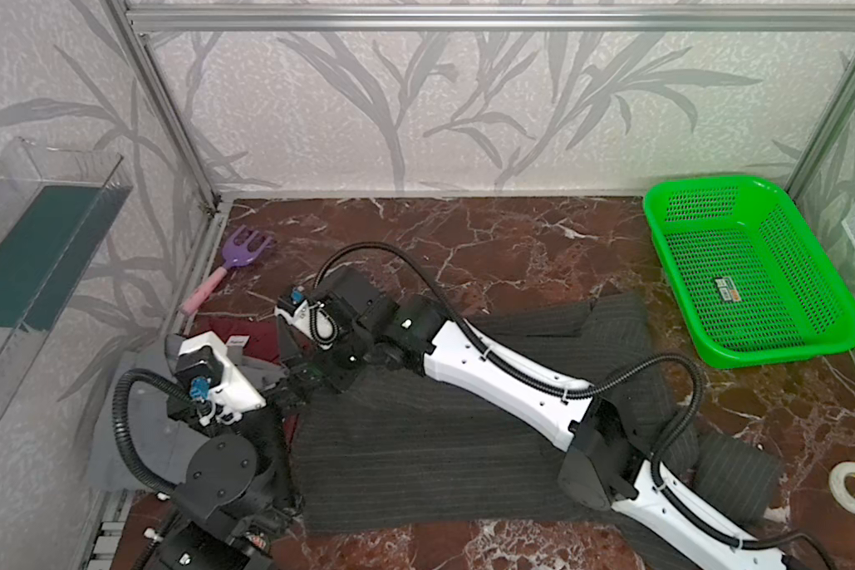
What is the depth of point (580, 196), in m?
1.26
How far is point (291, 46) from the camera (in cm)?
103.5
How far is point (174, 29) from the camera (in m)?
1.00
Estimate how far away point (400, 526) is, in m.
0.84
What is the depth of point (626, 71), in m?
1.08
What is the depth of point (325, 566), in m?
0.81
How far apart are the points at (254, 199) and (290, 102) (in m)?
0.24
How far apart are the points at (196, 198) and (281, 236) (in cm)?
21.7
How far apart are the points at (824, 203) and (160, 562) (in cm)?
121.7
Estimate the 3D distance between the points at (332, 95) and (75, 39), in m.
0.39
